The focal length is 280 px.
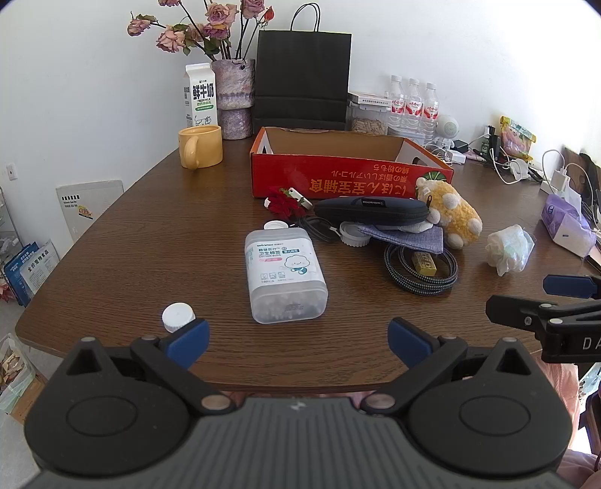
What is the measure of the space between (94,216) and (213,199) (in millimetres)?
958

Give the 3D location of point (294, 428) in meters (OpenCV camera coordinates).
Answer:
(-0.001, 0.037, 0.050)

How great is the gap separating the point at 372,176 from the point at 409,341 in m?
0.339

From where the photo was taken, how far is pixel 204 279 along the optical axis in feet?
0.909

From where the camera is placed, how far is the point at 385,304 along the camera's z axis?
25.9cm

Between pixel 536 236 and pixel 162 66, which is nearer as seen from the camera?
pixel 536 236

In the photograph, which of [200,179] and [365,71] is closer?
[200,179]

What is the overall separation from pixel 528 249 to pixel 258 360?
338mm

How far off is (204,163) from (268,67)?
34.4cm

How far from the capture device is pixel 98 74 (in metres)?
0.666

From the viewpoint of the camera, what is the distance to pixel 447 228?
12.63 inches

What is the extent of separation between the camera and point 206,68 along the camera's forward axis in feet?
1.985

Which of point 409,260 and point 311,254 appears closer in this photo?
point 311,254

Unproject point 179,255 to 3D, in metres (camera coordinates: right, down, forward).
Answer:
(-0.140, 0.004, 0.307)

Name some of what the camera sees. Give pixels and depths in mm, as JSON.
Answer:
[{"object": "table", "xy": [112, 245], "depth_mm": 318}]

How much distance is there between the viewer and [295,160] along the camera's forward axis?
38.7cm

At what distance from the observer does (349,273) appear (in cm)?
29.5

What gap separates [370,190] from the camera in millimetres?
422
